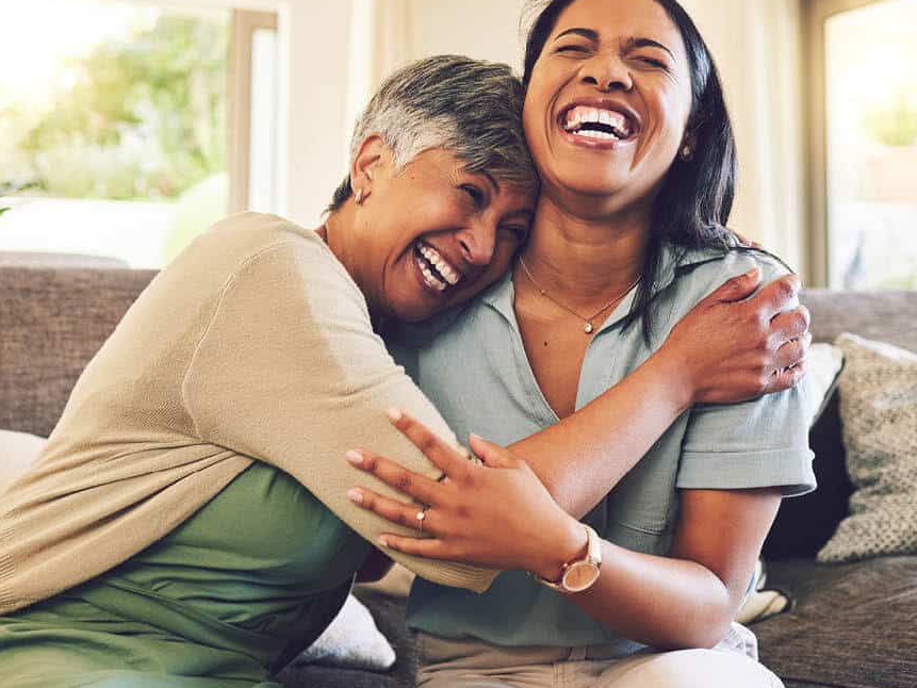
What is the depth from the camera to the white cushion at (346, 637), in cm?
162.5
